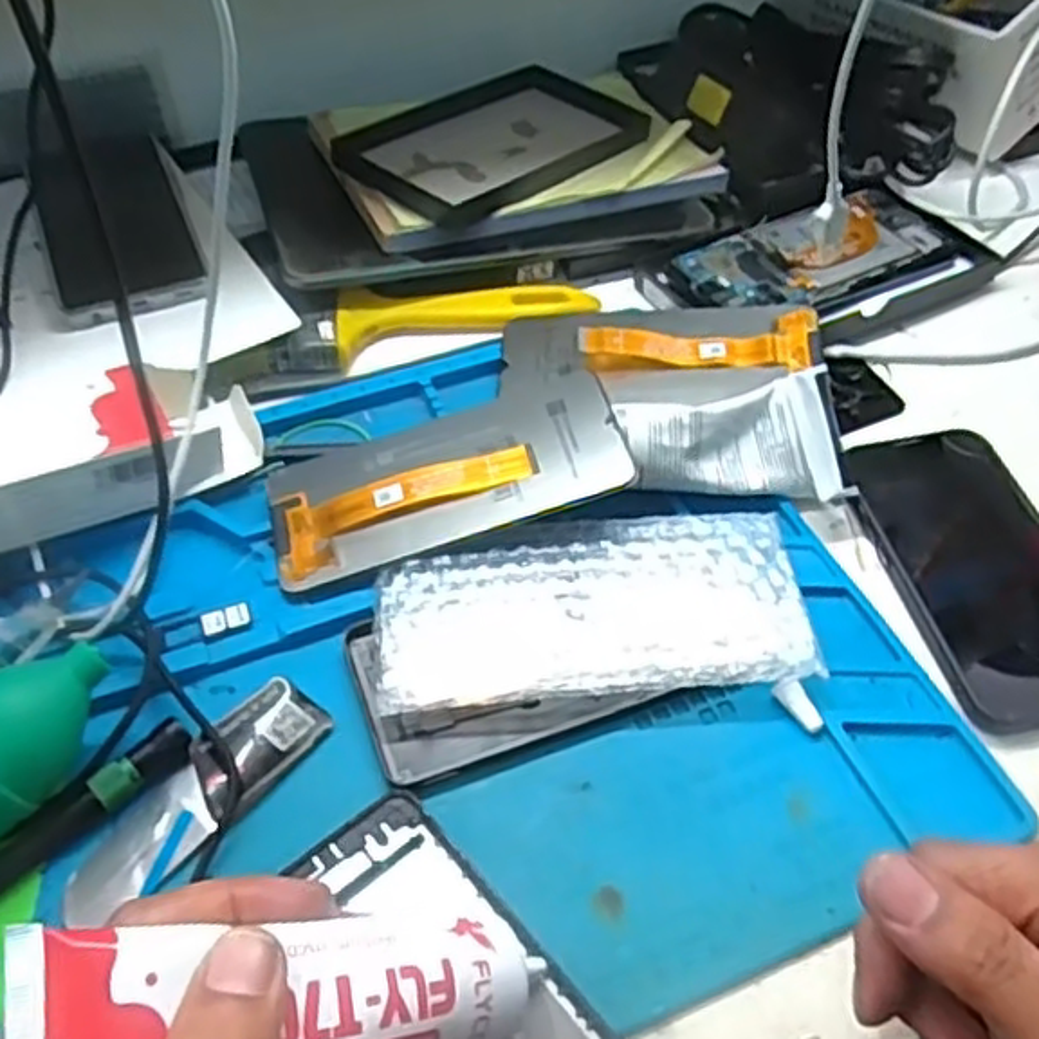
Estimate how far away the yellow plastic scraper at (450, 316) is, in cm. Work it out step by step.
Edge pixels: (336, 356), (592, 295)
True span: about 14.2 cm
Span in pixels = sqrt((592 - 336)^2 + (356 - 295)^2) = 263 px
Focal length: about 1020 px
Distance = focal length * true span / span in pixels = 1020 * 14.2 / 263 = 55.1 cm
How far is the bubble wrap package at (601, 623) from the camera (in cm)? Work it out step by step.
Edge pixels: (375, 629), (802, 595)
True span: about 17.6 cm
Span in pixels = sqrt((802 - 375)^2 + (629 - 595)^2) = 428 px
Distance = focal length * true span / span in pixels = 1020 * 17.6 / 428 = 41.9 cm
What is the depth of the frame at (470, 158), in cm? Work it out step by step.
Edge pixels: (331, 156), (649, 115)
True span: about 18.8 cm
Span in pixels = sqrt((649 - 331)^2 + (156 - 115)^2) = 321 px
Distance = focal length * true span / span in pixels = 1020 * 18.8 / 321 = 59.7 cm
